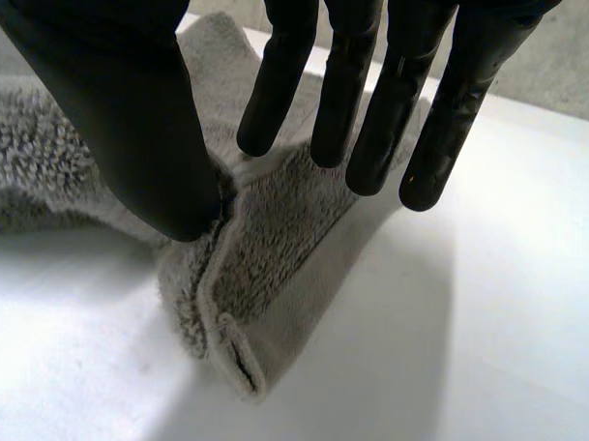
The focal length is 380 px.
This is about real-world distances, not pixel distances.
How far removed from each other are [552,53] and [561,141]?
0.165m

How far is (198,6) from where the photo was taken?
66.8 cm

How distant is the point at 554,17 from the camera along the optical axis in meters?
0.498

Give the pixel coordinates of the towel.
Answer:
[269,235]

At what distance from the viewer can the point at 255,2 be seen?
2.067ft

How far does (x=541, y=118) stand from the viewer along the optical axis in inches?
19.55

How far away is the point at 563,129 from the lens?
476 mm

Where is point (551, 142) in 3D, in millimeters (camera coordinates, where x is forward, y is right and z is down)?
(430, 294, -89)

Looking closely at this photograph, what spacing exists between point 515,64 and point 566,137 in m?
0.153

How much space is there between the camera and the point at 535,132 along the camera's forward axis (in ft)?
1.471

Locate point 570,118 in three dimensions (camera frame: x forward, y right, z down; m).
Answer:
(0.517, 0.379, -0.140)

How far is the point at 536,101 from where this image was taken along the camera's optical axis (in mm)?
552

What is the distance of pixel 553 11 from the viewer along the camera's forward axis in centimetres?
49.5
